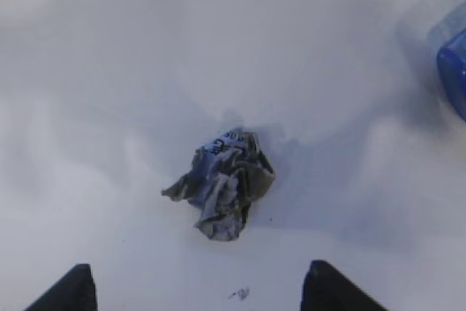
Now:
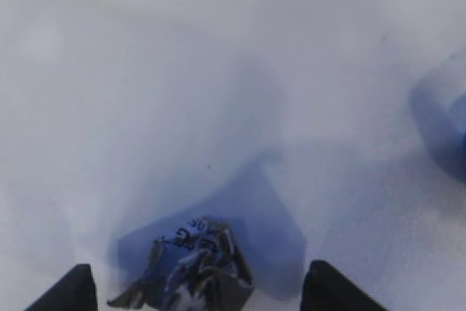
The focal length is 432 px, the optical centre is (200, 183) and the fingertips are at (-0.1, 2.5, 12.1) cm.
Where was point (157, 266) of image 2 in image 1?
[198, 168]
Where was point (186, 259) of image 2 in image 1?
[222, 154]
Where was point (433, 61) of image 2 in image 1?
out of view
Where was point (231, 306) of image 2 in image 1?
[257, 192]
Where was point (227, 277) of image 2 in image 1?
[254, 168]
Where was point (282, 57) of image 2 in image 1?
out of view
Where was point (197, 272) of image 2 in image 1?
[231, 166]
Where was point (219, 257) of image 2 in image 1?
[247, 156]
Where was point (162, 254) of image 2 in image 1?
[203, 159]
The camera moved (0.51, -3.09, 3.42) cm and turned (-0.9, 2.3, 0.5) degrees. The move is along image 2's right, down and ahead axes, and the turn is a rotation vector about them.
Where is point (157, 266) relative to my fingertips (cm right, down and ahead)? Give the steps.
In image 1: (198, 168)
Lens distortion: small
Corrected for the turn = (198, 168) rotated by (0.9, -2.3, -0.5) degrees = (180, 161)
Disparity in y = 161 - 266 = -105 px
Pixels from centre = 161 - 183 = -22 px
Depth = (focal length * move down - pixels from centre * move ahead) / disparity = (432 * (-3.09) - (-22) * 3.42) / (-105) = (-1334.88 - (-75.24)) / (-105) = -1259.64 / (-105) = 12.0 cm
Right of the camera = (x - centre x) * depth / focal length = (157 - 200) * 12.0 / 432 = -1.2 cm
Down from the camera = (y - centre y) * depth / focal length = (266 - 183) * 12.0 / 432 = 2.3 cm
From the fingertips = (right, down, depth) - fingertips = (-1.2, 2.3, 12.0) - (-0.1, 2.5, 12.1) = (-1.1, -0.2, -0.1) cm
If I closed now, would that point be between the fingertips? yes
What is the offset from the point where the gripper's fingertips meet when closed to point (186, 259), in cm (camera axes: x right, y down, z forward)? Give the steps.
In image 1: (222, 154)
Lens distortion: small
Corrected for the turn = (222, 154) rotated by (0.9, -2.3, -0.5) degrees = (204, 147)
Disparity in y = 147 - 259 = -112 px
Pixels from centre = 147 - 183 = -36 px
Depth = (focal length * move down - pixels from centre * move ahead) / disparity = (432 * (-3.09) - (-36) * 3.42) / (-112) = (-1334.88 - (-123.12)) / (-112) = -1211.76 / (-112) = 10.8 cm
Right of the camera = (x - centre x) * depth / focal length = (186 - 200) * 10.8 / 432 = -0.4 cm
Down from the camera = (y - centre y) * depth / focal length = (259 - 183) * 10.8 / 432 = 1.9 cm
From the fingertips = (right, down, depth) - fingertips = (-0.4, 1.9, 10.8) - (-0.1, 2.5, 12.1) = (-0.3, -0.6, -1.3) cm
If I closed now, would that point be between the fingertips? maybe
